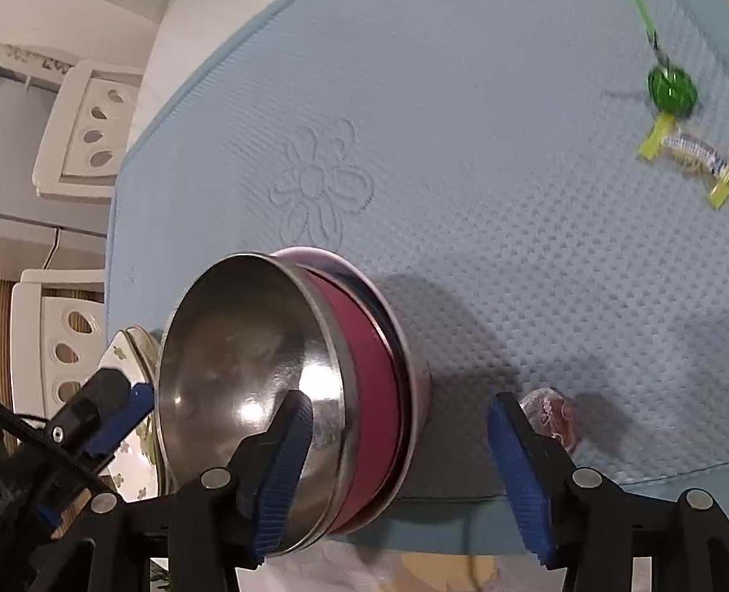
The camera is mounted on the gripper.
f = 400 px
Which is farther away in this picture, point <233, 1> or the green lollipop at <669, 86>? Point <233, 1>.
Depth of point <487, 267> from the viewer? 16.1 centimeters.
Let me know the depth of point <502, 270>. 15.7 centimeters.
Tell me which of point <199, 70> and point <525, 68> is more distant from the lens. Point <199, 70>.
